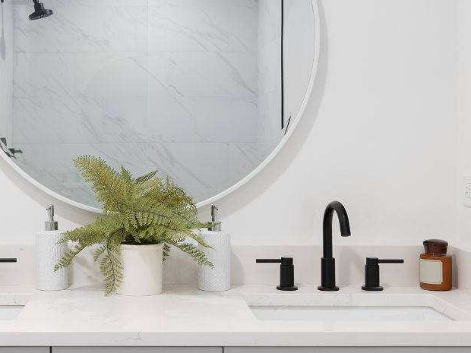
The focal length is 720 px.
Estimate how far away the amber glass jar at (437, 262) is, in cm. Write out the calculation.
Edges: (435, 238), (435, 290)
True span ~ 13.0 cm
Apparent span = 290 - 238 = 52 px
Distance from the camera = focal length * true span / apparent span = 720 * 13.0 / 52 = 180.0 cm
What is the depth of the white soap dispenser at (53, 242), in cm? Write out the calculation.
Edges: (49, 205), (53, 290)
True span ~ 21.2 cm
Apparent span = sqrt((53 - 49)**2 + (290 - 205)**2) = 85 px
Distance from the camera = focal length * true span / apparent span = 720 * 21.2 / 85 = 179.6 cm
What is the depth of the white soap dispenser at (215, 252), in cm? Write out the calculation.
Edges: (214, 205), (214, 292)
True span ~ 21.3 cm
Apparent span = 292 - 205 = 87 px
Distance from the camera = focal length * true span / apparent span = 720 * 21.3 / 87 = 176.3 cm
